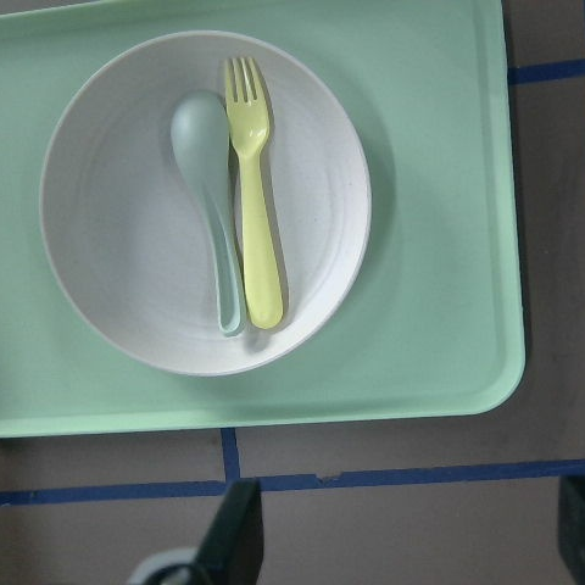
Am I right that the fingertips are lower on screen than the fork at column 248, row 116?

yes

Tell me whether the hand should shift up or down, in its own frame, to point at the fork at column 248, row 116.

up

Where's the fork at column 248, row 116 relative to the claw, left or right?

left

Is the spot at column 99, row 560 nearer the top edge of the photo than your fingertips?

no

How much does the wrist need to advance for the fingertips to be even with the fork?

~7.6 inches

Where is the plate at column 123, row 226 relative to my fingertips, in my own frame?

6.5 inches to the left, then 3.1 inches up, then 8.0 inches forward

